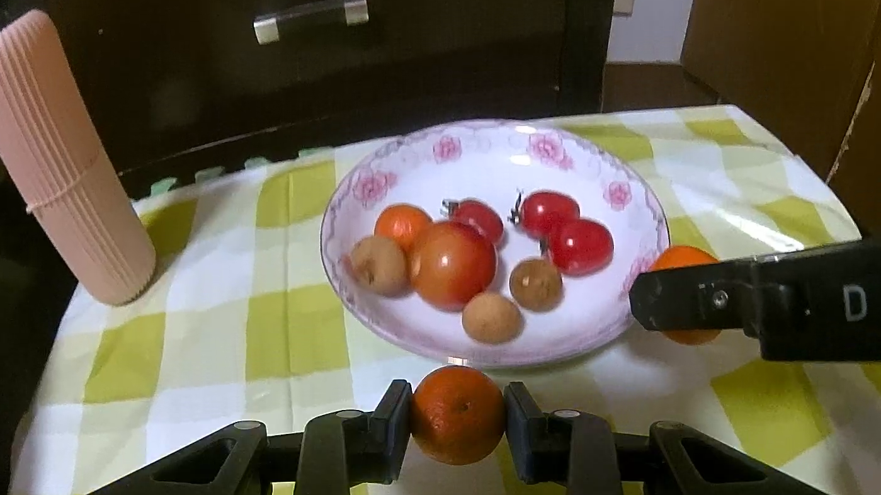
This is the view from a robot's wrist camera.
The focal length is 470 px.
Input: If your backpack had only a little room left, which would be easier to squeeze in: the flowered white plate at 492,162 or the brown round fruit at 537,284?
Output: The brown round fruit.
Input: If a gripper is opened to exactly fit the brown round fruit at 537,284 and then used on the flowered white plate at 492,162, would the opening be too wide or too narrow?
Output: Too narrow.
